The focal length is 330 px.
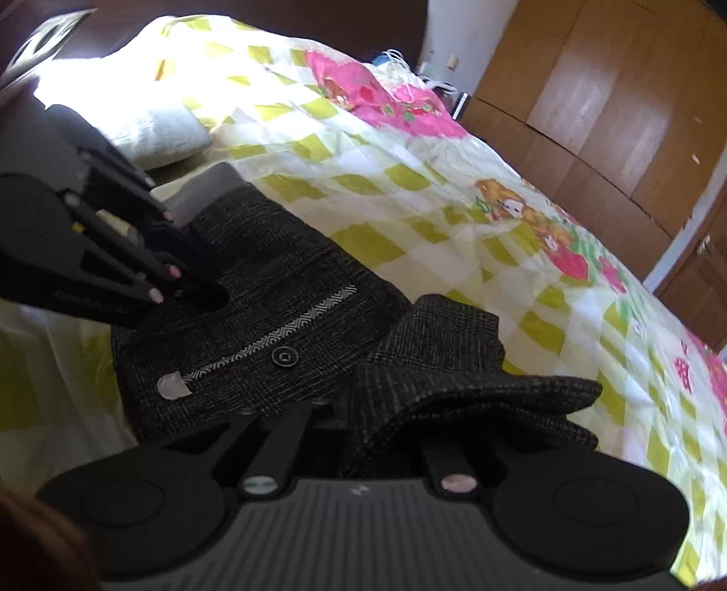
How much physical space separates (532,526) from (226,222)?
0.223m

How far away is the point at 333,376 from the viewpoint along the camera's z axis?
0.179 m

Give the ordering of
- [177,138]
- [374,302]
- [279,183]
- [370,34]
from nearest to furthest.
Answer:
[374,302], [177,138], [279,183], [370,34]

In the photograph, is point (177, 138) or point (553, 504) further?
point (177, 138)

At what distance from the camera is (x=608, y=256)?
2.636ft

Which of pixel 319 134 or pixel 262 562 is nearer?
pixel 262 562

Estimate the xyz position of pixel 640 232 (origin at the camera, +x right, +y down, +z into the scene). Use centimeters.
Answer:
(177.0, -44.3, 155.0)

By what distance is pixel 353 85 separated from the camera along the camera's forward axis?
738 millimetres

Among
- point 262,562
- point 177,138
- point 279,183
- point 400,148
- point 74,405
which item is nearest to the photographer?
point 262,562

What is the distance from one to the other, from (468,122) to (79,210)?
8.189 ft

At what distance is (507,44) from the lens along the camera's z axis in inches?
64.56

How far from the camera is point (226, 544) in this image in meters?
0.037

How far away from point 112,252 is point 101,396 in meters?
0.086

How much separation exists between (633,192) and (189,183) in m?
2.303

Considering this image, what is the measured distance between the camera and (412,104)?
3.428 feet

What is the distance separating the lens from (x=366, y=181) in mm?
447

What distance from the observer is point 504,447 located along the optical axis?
6.8cm

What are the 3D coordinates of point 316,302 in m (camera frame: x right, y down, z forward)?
(-0.026, -0.001, 0.203)

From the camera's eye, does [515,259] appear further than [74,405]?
Yes

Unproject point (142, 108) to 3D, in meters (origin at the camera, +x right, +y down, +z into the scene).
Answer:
(-0.238, -0.215, 0.271)

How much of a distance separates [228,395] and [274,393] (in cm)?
2.4

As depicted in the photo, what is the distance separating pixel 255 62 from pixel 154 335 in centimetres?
60.4

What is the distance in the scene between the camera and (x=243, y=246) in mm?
207
